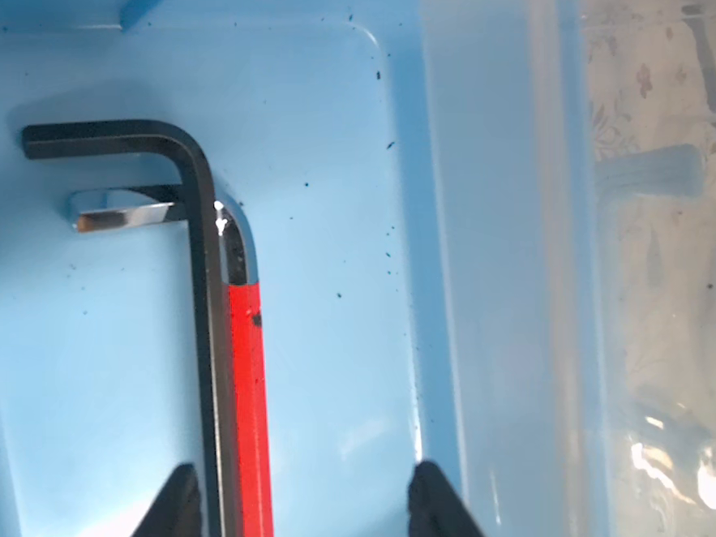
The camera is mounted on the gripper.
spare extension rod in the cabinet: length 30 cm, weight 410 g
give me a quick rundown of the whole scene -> Two L-shaped hex keys lie partly overlapping in a light blue plastic container, one all black and one with a red section on its long arm. Small dark specks are scattered over the container floor, and two dark gripper fingertips show at the bottom edge. A pale, floral-patterned surface is visible outside the container on the right.
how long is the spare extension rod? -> 30 cm
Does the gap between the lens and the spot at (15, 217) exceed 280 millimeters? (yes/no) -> No
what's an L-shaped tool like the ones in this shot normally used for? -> It's a hex key, used to tighten or loosen screws and bolts with a hexagonal socket.
